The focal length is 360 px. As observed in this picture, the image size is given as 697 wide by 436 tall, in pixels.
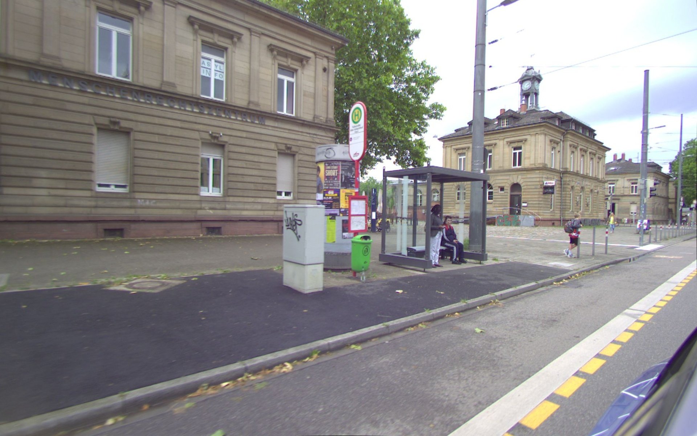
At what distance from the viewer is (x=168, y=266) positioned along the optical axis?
323 inches

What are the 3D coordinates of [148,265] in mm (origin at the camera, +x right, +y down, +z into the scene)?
(-4419, 1113, 8161)

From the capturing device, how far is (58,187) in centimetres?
1159

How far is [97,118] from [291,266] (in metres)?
10.2

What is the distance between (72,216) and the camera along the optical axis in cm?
1177

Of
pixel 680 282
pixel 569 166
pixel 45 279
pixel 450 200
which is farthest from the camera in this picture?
pixel 450 200

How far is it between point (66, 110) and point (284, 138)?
8036 millimetres

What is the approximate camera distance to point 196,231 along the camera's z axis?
14289mm

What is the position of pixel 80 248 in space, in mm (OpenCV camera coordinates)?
(-7287, 927, 9982)

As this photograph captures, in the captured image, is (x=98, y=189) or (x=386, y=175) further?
(x=98, y=189)

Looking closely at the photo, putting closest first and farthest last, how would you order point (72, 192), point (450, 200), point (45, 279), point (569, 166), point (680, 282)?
point (45, 279) → point (680, 282) → point (72, 192) → point (569, 166) → point (450, 200)

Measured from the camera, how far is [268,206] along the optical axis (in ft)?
53.5

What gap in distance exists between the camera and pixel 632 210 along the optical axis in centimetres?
6914

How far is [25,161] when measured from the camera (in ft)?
36.2

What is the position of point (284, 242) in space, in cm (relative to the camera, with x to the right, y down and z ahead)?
(-108, 50, 654)

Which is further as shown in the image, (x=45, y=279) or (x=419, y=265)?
(x=419, y=265)

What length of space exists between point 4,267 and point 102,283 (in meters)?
2.73

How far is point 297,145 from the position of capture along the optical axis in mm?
17214

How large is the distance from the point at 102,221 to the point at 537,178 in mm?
37295

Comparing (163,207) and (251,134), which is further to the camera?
(251,134)

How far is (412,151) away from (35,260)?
69.7 feet

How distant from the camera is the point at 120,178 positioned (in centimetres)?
1293

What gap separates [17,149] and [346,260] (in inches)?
422
